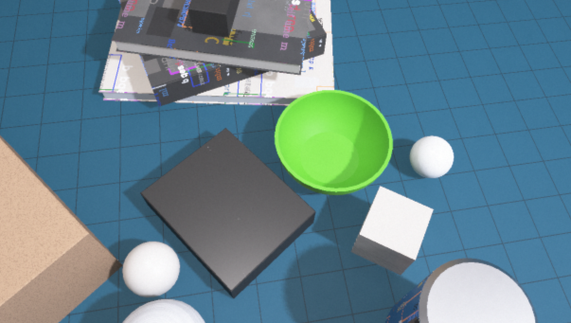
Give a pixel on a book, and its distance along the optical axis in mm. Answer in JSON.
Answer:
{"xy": [255, 26], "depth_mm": 445}

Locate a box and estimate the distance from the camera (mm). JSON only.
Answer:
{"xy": [229, 210], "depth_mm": 389}

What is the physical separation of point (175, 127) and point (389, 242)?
23.7 cm

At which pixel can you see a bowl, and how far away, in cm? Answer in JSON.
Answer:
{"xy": [333, 142], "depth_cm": 45.1}

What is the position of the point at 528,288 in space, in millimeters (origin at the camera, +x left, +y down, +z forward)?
(-212, 110, 392)

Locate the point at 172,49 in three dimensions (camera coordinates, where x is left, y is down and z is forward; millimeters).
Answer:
(105, -105, 434)

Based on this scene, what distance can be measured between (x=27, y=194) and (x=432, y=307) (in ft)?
0.933

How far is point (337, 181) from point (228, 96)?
0.456 ft

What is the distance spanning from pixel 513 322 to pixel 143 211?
306 millimetres

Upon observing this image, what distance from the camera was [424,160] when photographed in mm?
412

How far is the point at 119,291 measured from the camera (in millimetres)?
385

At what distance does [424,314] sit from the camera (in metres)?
0.275

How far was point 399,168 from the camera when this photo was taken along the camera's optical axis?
444 mm

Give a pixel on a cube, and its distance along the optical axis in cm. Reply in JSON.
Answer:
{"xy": [392, 231], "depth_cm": 36.4}

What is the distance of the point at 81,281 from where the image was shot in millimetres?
358

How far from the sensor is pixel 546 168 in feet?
1.469

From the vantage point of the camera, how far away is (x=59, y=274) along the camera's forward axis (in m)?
0.327

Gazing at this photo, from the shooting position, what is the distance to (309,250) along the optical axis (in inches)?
15.90
